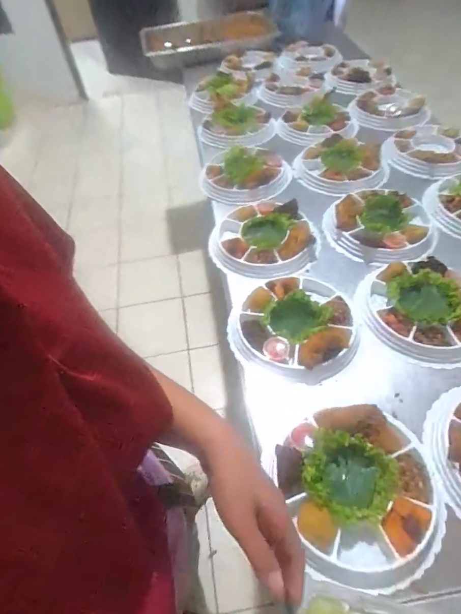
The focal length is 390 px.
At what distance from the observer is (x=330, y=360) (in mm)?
602

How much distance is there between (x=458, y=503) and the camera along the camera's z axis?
481 millimetres

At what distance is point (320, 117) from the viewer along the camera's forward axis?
1135 millimetres

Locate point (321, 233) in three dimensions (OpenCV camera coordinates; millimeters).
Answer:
(190, -154, 815)

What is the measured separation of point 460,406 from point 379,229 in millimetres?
380

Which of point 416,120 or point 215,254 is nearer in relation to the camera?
point 215,254

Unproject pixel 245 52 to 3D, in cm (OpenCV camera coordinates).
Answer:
(5.6, -95.5, 145.5)

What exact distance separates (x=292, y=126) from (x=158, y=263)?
3.700ft

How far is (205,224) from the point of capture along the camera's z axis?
2.062 m

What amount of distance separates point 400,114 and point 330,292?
2.272 feet

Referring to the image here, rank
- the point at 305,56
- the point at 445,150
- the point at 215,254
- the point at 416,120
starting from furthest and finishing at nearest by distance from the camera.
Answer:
the point at 305,56 → the point at 416,120 → the point at 445,150 → the point at 215,254

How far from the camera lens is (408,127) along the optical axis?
1034mm

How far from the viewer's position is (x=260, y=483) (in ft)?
1.085

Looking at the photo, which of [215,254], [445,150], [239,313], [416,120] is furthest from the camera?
[416,120]

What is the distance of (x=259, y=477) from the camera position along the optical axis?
33.2 centimetres

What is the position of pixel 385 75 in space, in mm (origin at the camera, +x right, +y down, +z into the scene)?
(482, -717, 1204)

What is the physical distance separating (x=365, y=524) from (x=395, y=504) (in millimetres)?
44

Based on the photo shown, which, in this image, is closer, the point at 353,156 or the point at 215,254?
the point at 215,254

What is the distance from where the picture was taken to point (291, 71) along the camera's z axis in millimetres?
1306

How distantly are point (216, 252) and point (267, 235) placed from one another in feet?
0.367

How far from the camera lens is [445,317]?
0.628m

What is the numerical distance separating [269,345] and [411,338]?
22.7 cm

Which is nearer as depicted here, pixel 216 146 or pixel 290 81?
pixel 216 146
